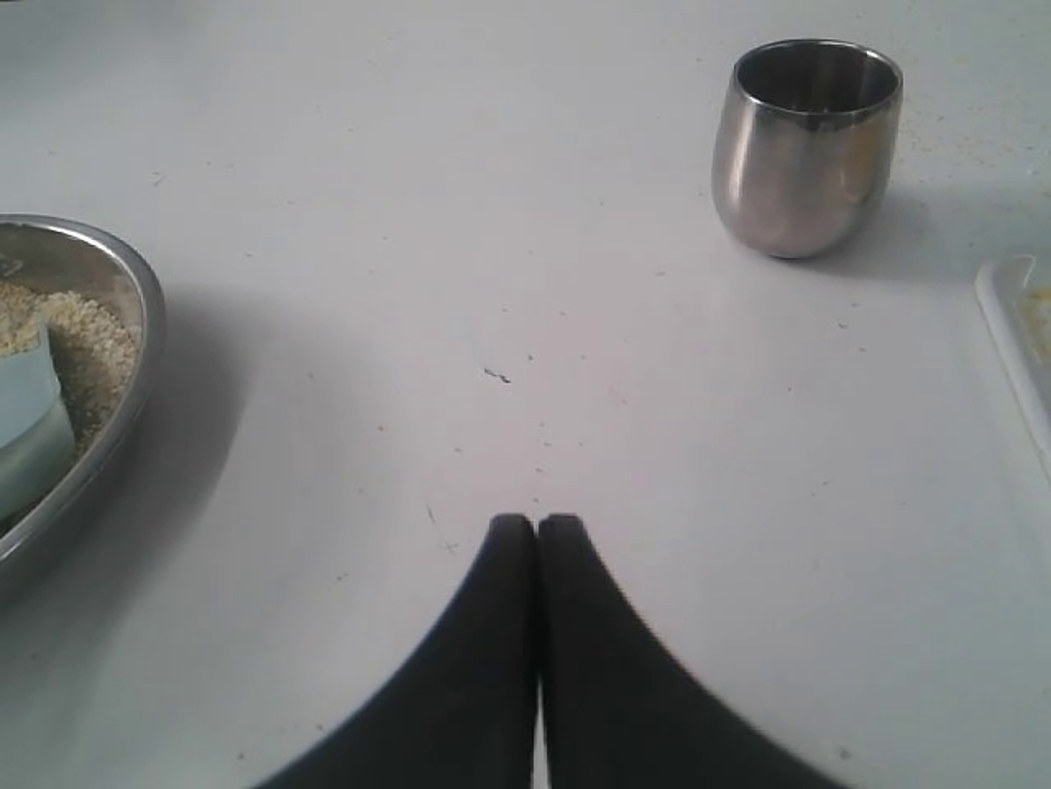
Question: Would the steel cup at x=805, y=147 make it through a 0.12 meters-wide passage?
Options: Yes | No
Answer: Yes

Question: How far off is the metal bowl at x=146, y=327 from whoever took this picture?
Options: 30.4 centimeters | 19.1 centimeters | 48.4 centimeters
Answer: 30.4 centimeters

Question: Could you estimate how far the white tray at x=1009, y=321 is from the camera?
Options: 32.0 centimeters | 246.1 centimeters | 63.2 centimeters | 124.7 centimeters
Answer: 32.0 centimeters

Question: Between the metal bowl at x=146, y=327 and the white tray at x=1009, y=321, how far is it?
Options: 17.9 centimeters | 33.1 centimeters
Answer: 33.1 centimeters

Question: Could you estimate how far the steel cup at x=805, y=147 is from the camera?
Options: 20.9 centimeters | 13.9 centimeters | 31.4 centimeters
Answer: 31.4 centimeters

